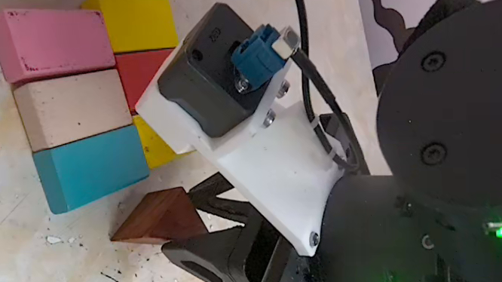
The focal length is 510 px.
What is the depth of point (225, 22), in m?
0.180
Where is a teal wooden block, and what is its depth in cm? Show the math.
Pixel: (91, 167)
Opposite edges: (83, 139), (100, 196)
Size in the image = √((100 - 83)² + (196 - 139)²) = 59 px
Real size ≈ 2.9 cm
Distance = focal length · real size / size in the image = 510 · 2.9 / 59 = 25.1 cm
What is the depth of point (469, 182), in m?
0.122
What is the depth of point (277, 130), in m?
0.190
